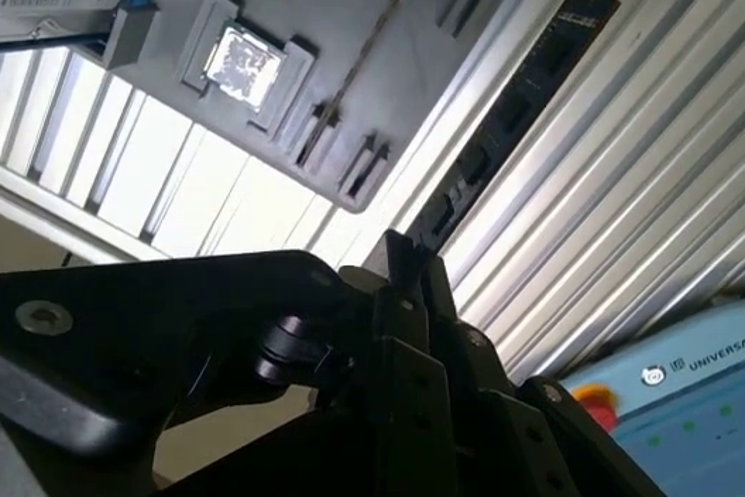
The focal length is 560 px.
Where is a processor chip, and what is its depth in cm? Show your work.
Pixel: (241, 65)
Edges: (214, 49), (273, 83)
Apparent size = sqrt((273 - 214)^2 + (83 - 49)^2) = 68 px
Actual size: about 3.6 cm
Depth = focal length * actual size / apparent size = 560 * 3.6 / 68 = 29.6 cm
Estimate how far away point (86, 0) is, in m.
0.255
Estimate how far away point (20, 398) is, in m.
0.065
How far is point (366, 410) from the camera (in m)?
0.084
